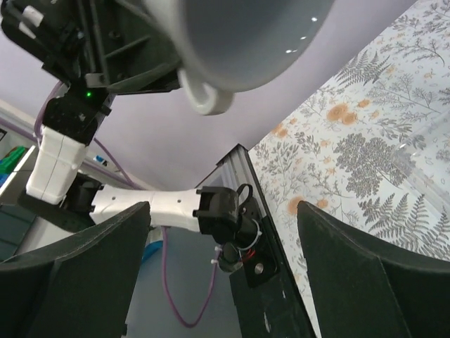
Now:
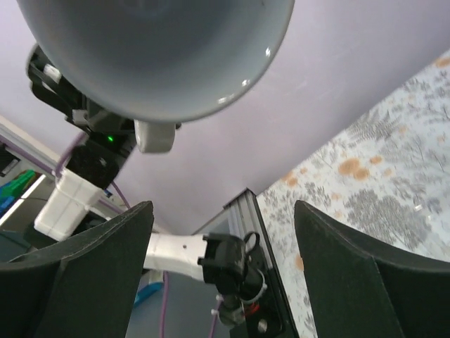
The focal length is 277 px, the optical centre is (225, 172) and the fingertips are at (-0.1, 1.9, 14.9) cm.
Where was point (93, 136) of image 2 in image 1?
[71, 88]
